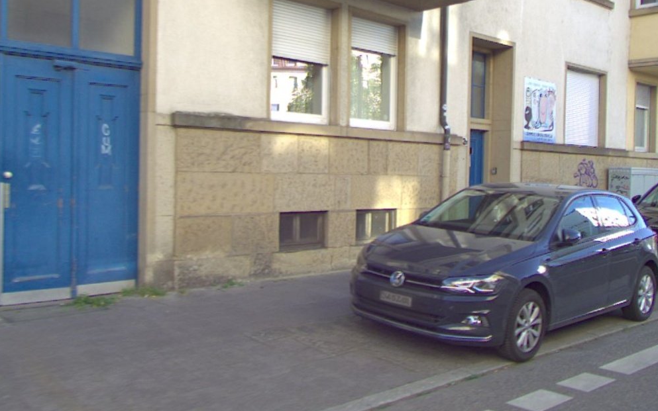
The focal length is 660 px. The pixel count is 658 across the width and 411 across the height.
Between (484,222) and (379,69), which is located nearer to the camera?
(484,222)

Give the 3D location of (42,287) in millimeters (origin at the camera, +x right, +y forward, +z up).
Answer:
(-3048, 6882, -842)

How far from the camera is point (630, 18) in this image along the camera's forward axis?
15.6m

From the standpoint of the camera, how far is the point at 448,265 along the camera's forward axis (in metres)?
5.57

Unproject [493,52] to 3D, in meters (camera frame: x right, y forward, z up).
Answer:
(3.16, 12.70, 2.84)

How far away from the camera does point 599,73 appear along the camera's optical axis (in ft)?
49.3

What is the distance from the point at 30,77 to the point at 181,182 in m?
1.97

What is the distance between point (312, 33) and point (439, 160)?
314cm

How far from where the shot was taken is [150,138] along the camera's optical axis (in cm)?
743

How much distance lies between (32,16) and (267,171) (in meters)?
5.15

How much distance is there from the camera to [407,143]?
408 inches

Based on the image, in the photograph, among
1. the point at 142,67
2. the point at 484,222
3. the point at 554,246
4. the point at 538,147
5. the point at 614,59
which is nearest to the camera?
the point at 554,246

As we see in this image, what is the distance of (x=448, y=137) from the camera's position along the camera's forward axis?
35.5 ft

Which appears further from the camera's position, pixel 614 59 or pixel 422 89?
pixel 614 59

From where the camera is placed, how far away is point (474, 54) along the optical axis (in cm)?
1249

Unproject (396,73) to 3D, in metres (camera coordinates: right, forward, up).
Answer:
(1.07, 10.46, 2.02)

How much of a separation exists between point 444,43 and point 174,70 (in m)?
5.07

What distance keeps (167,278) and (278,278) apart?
148 cm

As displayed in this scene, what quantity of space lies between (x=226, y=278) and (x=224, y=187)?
110cm

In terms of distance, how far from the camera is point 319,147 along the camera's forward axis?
914 centimetres

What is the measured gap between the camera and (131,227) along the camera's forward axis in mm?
7541

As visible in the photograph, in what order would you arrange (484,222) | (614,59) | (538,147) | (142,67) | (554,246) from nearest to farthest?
(554,246) < (484,222) < (142,67) < (538,147) < (614,59)

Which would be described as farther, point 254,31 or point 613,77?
point 613,77
